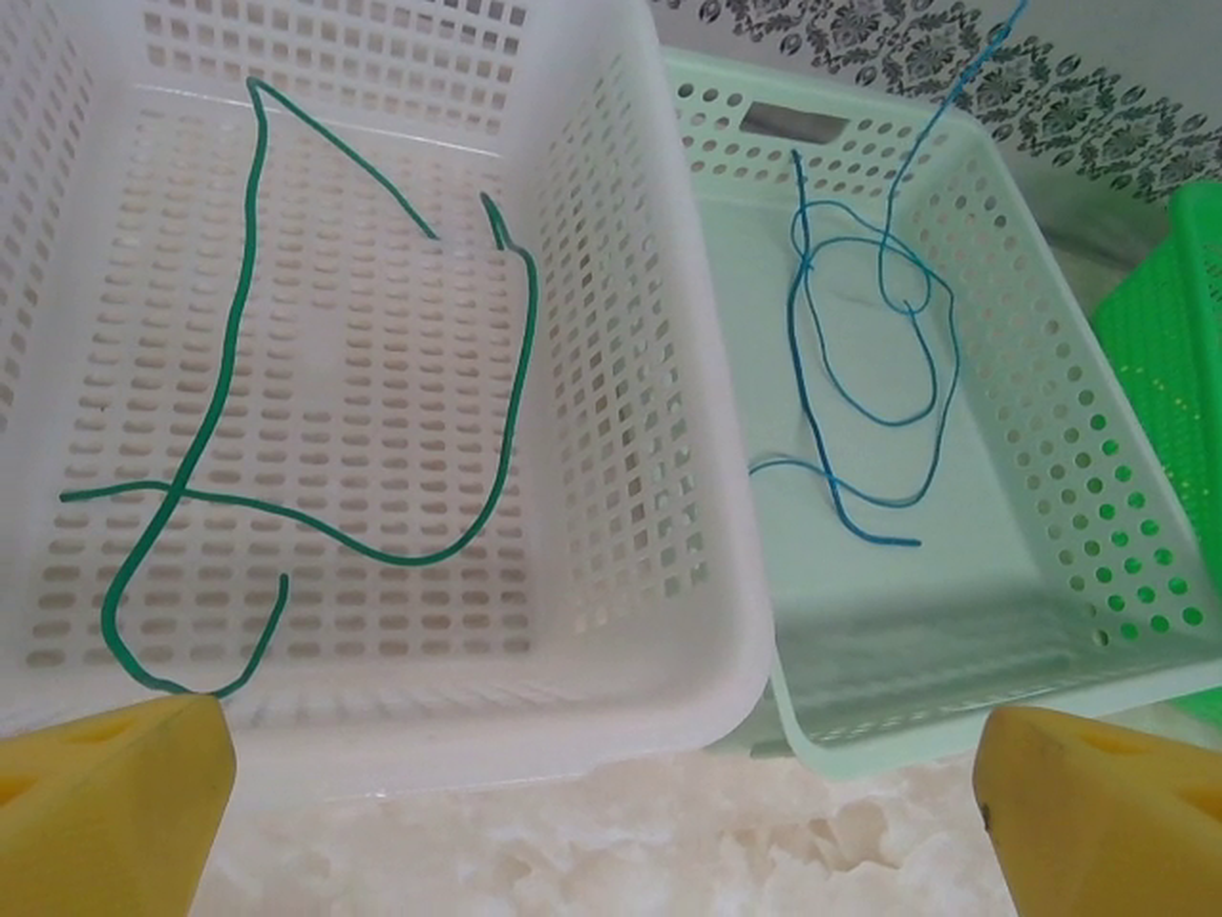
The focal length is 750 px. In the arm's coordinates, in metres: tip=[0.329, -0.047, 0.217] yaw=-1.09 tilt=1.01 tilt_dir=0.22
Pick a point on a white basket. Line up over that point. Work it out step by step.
White basket: pixel (596, 631)
Where the gripper would land: (441, 800)
Error right in the image: about 0.065 m
Error up in the image: about 0.066 m
Image right, in the arm's axes = (cos(yaw), sin(yaw)) = (cos(-1.09), sin(-1.09)) = (0.462, -0.887)
Image up, in the arm's axes = (-sin(yaw), cos(yaw)) = (0.887, 0.462)
Move = error right * image right + error up * image up = 0.065 * (0.462, -0.887) + 0.066 * (0.887, 0.462) = (0.089, -0.027) m
New position = tip + move = (0.329, -0.047) + (0.089, -0.027) = (0.418, -0.074) m
Distance to move = sqrt(0.089^2 + (-0.027)^2) = 0.093 m
Already lined up (within 0.02 m)? 0.093 >= 0.02, so no
